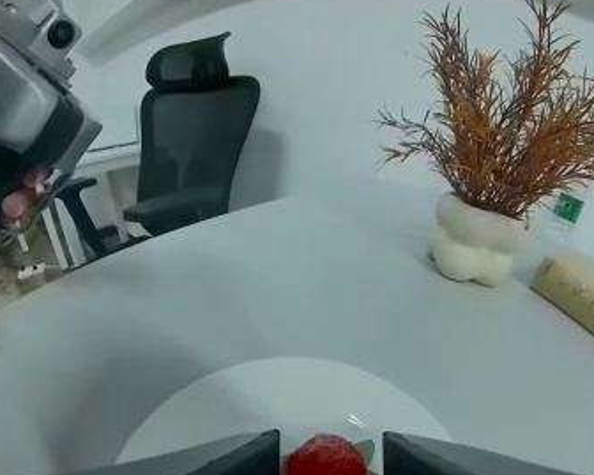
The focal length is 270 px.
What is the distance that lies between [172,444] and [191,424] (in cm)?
1.2

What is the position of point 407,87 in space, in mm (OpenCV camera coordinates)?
(280, -416, 670)

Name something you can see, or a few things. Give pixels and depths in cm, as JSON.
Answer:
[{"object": "white table", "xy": [294, 269], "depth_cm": 25.4}, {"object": "plate", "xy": [205, 408], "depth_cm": 10.6}]

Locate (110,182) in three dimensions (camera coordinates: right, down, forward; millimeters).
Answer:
(-984, -331, 1331)

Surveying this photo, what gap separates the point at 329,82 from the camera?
79.3cm

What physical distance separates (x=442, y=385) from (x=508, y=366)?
0.217ft

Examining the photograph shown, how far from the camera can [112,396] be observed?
0.375 ft

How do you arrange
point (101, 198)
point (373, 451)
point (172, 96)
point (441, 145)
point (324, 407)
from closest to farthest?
point (373, 451), point (324, 407), point (441, 145), point (172, 96), point (101, 198)

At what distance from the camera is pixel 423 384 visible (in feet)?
0.431

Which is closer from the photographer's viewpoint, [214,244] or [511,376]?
[511,376]

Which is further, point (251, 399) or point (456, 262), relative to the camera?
point (456, 262)

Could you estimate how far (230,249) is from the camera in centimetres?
28.4

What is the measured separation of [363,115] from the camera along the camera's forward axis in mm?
765

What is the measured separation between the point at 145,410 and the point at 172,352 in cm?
4.2

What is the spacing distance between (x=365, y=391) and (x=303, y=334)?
62mm

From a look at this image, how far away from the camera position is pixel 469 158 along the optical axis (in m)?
0.217

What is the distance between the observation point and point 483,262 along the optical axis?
0.235 m

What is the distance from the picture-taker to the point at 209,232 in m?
0.326
